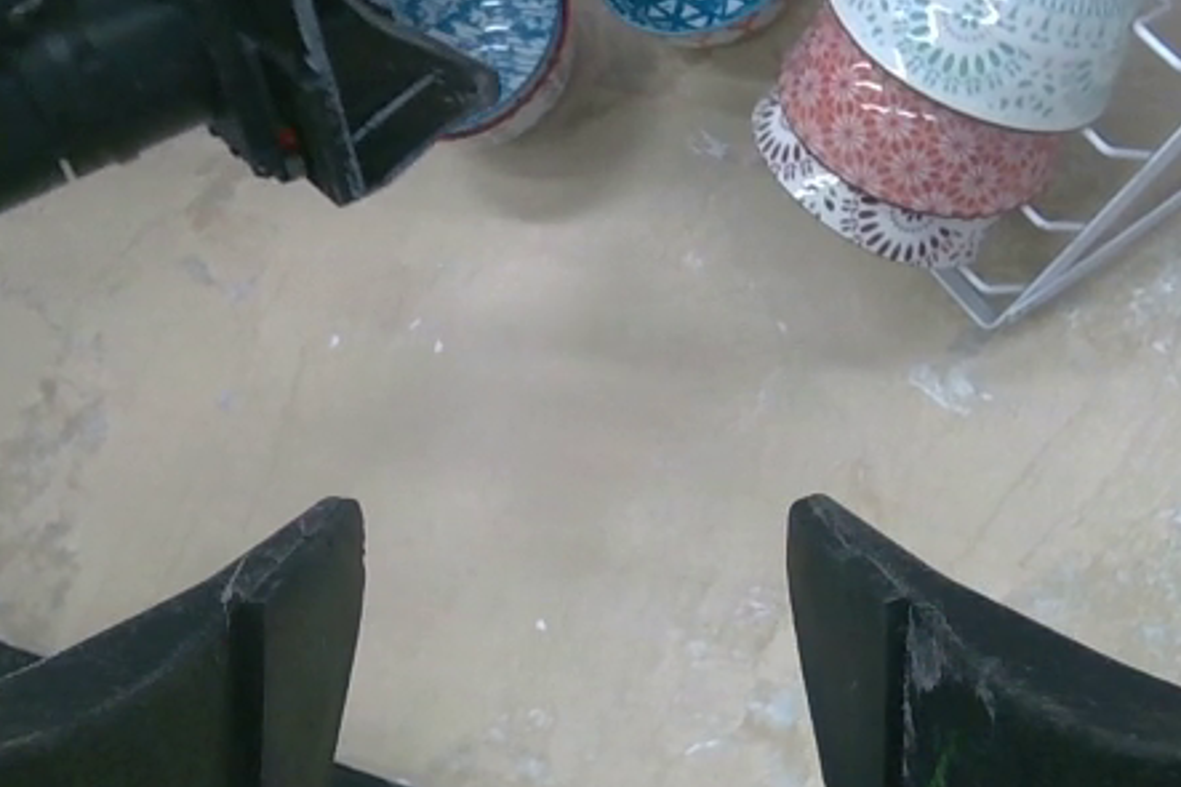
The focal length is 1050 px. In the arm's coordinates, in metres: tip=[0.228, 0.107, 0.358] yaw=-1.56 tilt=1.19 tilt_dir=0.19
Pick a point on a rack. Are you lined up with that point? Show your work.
Rack: pixel (990, 316)
Going straight down, the gripper lands at: (901, 623)
Error right in the image ≈ 0.049 m
Error up in the image ≈ 0.133 m
Image right, in the arm's axes = (cos(yaw), sin(yaw)) = (cos(-1.56), sin(-1.56)) = (0.011, -1.000)
Image up, in the arm's axes = (-sin(yaw), cos(yaw)) = (1.000, 0.011)
Move = error right · image right + error up · image up = 0.049 · (0.011, -1.000) + 0.133 · (1.000, 0.011) = (0.134, -0.048) m
Goal = tip + move = (0.228, 0.107) + (0.134, -0.048) = (0.362, 0.059) m
Distance to move = √(0.134² + (-0.048)²) = 0.142 m
Lined up (within 0.02 m)? 0.142 ≥ 0.02, so no
